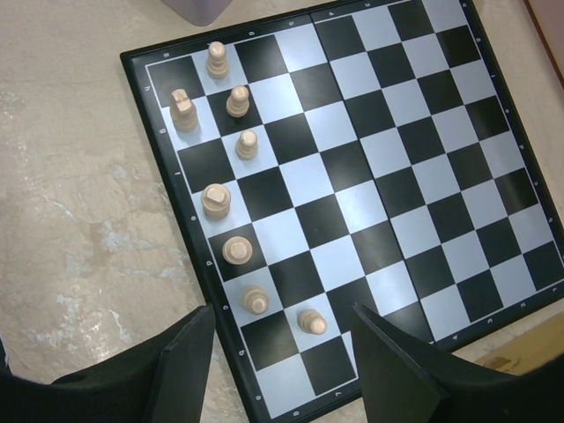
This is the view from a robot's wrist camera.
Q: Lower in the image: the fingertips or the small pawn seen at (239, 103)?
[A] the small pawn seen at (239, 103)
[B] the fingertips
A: [B]
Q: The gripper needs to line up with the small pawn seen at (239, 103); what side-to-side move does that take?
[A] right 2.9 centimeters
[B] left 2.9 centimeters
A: [B]
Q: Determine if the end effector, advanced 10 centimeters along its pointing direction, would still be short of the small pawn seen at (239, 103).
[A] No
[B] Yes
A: [B]
